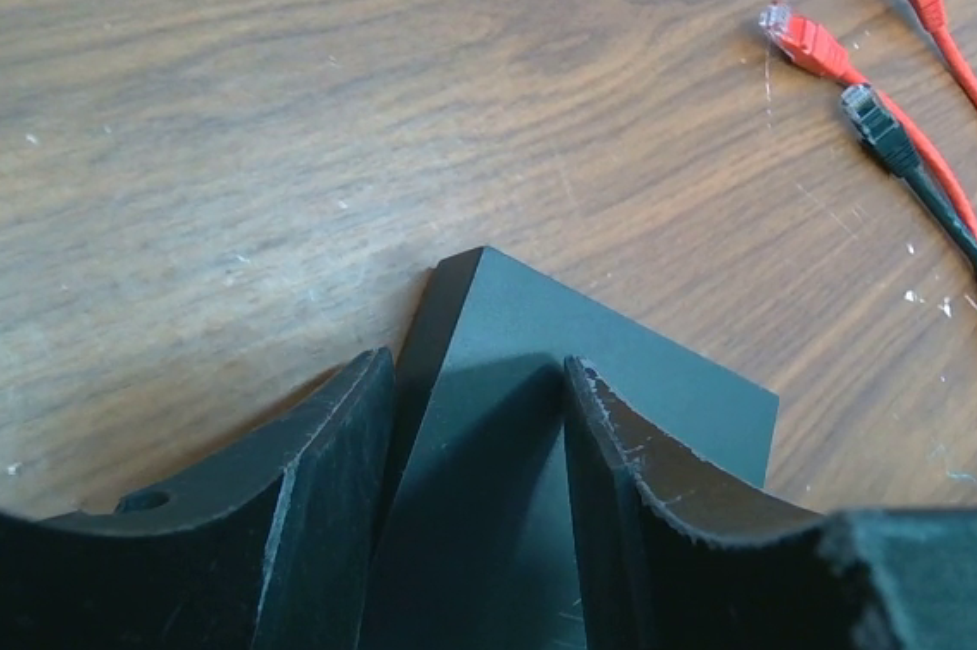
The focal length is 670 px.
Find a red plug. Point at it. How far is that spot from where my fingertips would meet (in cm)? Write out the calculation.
Where the fingertips would meet: pixel (477, 370), depth ≈ 14.8 cm
Red plug: pixel (797, 35), depth ≈ 24.6 cm
Forward = object depth - fingertip depth = 24.6 - 14.8 = 9.8 cm
Right of the fingertips ≈ 11.3 cm
Down from the fingertips ≈ -10.8 cm
Total distance = sqrt(forward^2 + right^2 + down^2) = sqrt(9.8^2 + 11.3^2 + (-10.8)^2) = 18.4 cm
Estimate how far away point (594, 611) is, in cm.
10.4
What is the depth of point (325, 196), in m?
0.159
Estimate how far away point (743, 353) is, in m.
0.216
